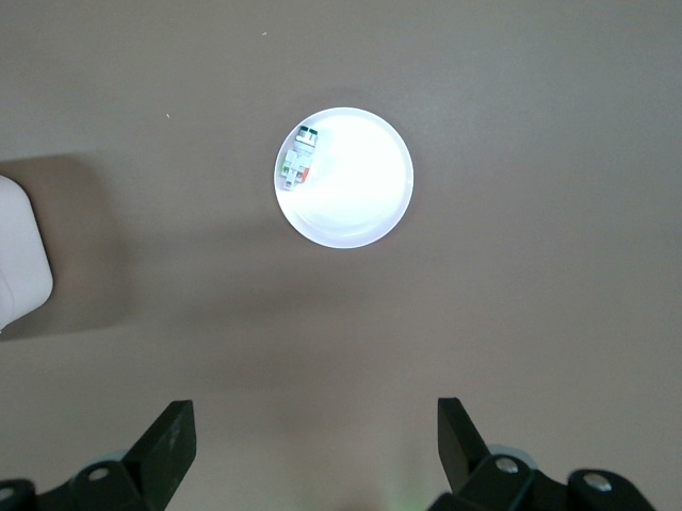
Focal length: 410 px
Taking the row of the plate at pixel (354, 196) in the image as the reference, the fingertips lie below it.
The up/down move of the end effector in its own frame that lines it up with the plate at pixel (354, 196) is 96 mm up.
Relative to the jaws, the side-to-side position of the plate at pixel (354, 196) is 30 mm to the right.
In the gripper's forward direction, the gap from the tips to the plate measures 414 mm.
